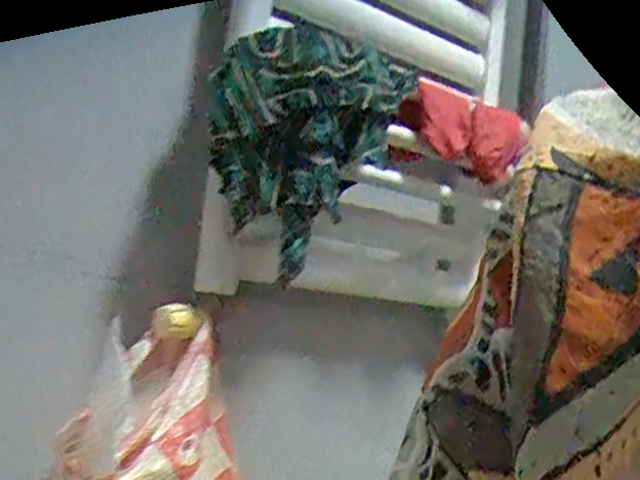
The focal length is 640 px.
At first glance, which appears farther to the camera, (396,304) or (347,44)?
(396,304)

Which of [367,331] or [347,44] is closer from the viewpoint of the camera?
[347,44]

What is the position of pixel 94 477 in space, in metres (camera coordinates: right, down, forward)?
(-0.184, 0.194, 0.521)

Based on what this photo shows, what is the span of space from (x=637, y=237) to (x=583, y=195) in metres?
0.024

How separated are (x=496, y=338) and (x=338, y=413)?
2.304 feet

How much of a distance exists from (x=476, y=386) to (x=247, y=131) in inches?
17.92

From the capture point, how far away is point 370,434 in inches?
36.81

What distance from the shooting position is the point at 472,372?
0.239 meters

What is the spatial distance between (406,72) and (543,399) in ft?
1.935

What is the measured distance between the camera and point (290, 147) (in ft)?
2.138

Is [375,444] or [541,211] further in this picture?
[375,444]

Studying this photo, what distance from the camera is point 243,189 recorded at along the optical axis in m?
0.655

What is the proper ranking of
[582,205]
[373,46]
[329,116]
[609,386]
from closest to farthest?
1. [609,386]
2. [582,205]
3. [329,116]
4. [373,46]

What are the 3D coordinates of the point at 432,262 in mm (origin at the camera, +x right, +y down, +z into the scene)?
(161, 32, 914)

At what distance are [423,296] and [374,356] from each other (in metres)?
0.110

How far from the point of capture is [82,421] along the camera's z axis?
1.811ft

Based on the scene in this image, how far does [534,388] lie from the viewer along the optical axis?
200mm

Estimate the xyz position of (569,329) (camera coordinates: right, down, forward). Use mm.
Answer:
(78, 28, 200)

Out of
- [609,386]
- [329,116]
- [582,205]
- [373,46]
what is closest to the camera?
[609,386]

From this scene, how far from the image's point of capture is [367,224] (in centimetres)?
82.9

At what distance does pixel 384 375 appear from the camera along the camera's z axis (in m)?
0.932

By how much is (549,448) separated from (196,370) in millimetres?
488

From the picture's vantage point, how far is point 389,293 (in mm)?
894
